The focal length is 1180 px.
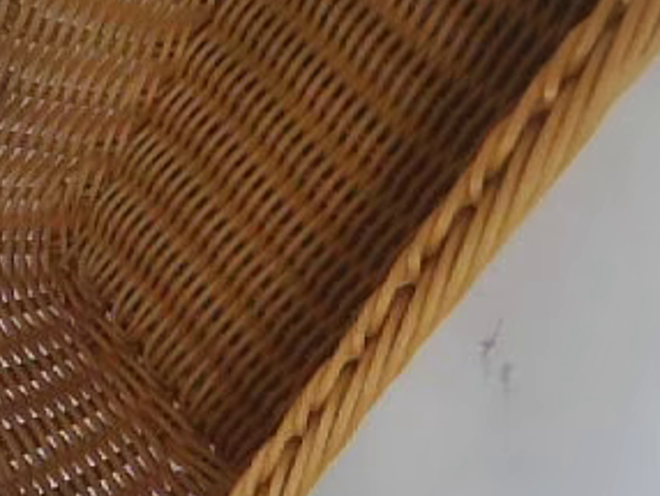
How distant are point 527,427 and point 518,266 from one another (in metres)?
0.044

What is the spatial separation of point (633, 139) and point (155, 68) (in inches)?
6.46

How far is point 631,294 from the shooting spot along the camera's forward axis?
306mm

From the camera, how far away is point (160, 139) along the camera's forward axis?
395 mm

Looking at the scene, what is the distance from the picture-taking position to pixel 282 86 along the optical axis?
36.3 cm

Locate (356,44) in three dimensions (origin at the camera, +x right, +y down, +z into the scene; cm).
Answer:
(0.8, -6.0, 34.6)

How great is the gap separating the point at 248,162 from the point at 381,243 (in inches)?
2.22

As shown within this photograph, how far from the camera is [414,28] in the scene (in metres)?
0.334

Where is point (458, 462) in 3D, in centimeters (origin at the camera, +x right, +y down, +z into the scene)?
(3.7, 6.2, 33.8)

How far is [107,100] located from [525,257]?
154 millimetres

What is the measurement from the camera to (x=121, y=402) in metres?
0.389

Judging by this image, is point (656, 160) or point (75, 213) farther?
point (75, 213)

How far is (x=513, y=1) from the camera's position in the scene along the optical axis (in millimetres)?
316

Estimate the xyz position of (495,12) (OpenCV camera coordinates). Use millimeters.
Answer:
(45, -64, 319)

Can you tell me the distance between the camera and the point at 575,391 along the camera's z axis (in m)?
0.317

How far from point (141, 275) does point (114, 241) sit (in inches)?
0.72

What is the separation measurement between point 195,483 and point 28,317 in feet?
0.284

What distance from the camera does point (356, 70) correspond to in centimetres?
34.6

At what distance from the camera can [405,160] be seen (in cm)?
33.8
